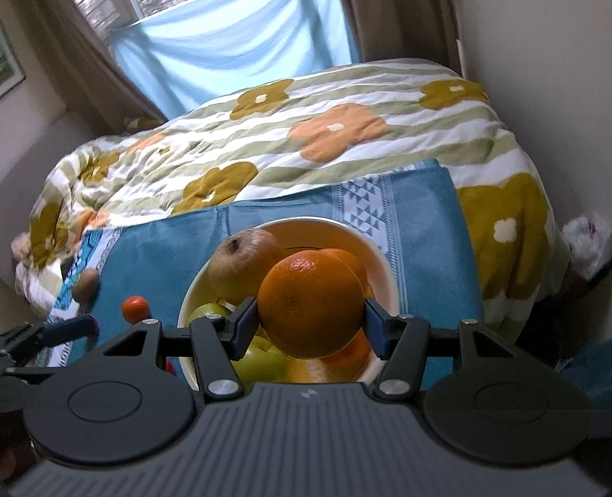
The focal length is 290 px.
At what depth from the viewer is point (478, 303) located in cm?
21.1

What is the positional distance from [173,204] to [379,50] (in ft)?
3.693

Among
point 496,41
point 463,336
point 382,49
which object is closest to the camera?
point 463,336

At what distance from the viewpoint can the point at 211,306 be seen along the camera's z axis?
244mm

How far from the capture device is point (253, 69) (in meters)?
1.345

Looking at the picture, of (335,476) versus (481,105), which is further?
(481,105)

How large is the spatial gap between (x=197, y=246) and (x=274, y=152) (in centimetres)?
51.2

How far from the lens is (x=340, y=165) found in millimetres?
702

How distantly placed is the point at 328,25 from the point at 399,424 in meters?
1.603

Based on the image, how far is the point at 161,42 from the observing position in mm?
1174

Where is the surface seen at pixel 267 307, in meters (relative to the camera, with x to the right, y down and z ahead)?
(-0.017, 0.026, 0.128)

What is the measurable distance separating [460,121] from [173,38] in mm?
1503

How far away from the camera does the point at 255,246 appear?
9.64 inches

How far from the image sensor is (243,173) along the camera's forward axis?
30.68 inches

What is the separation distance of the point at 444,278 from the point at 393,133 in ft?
1.943

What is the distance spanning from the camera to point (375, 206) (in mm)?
320

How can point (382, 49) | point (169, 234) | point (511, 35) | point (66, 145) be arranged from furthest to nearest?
1. point (66, 145)
2. point (382, 49)
3. point (511, 35)
4. point (169, 234)

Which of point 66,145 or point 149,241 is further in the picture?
point 66,145

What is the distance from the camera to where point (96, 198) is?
1001 mm

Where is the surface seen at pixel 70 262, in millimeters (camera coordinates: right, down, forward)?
(-891, 65, 833)

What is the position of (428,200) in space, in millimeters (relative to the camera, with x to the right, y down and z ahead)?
(134, -51, 295)

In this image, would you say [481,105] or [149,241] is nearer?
[149,241]

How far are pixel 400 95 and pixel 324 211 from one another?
711 millimetres
